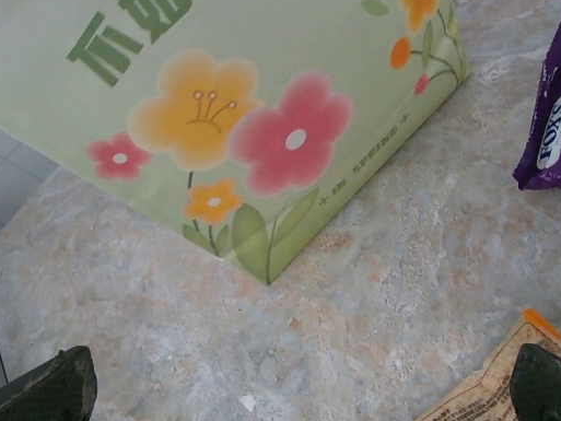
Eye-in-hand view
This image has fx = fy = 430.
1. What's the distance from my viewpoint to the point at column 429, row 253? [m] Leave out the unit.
0.252
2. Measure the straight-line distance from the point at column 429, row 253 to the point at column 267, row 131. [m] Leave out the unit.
0.120
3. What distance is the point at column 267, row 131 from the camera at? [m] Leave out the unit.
0.220
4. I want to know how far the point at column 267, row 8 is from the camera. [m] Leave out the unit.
0.182
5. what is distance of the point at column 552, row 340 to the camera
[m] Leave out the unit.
0.188
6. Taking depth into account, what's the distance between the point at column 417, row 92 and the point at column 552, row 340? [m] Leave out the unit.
0.158
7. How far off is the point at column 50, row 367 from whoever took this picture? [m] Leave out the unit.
0.082
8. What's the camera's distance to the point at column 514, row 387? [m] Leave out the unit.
0.092
